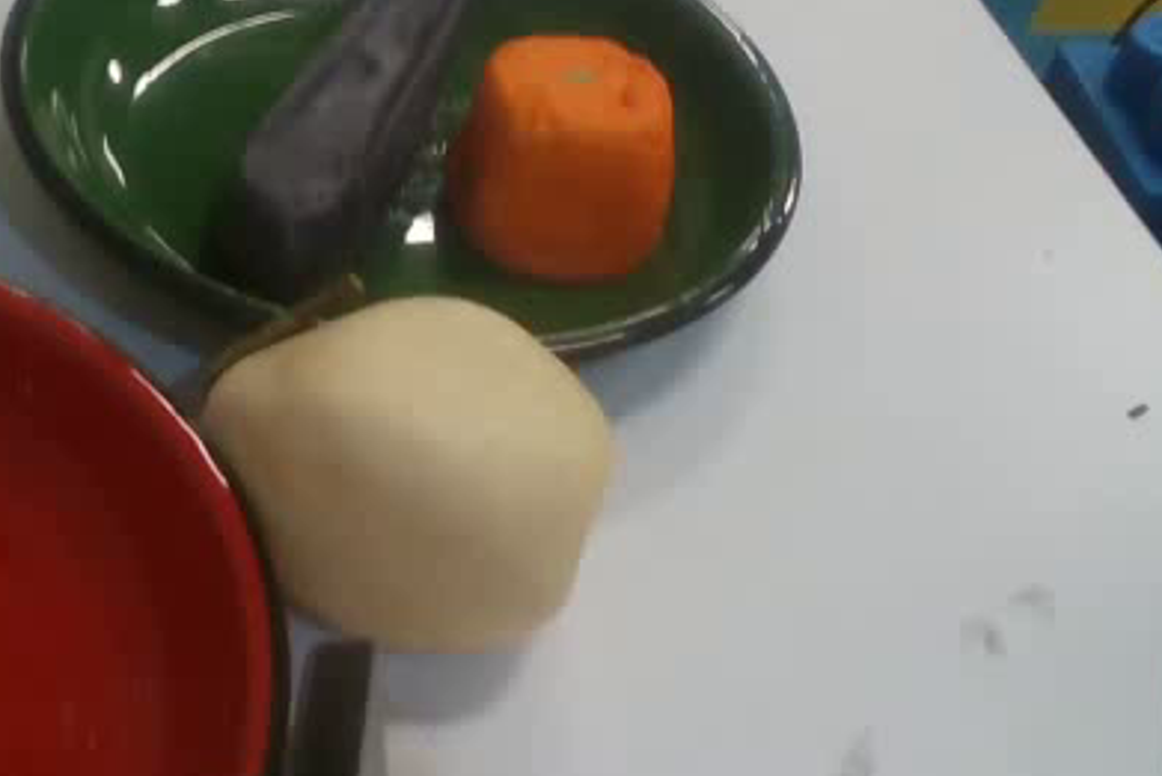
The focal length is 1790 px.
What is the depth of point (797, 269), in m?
0.527
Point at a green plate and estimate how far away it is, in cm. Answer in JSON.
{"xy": [176, 13], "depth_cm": 55.0}
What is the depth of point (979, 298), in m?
0.531
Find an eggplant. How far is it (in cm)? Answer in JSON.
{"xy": [328, 159], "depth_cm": 46.2}
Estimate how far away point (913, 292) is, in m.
0.528
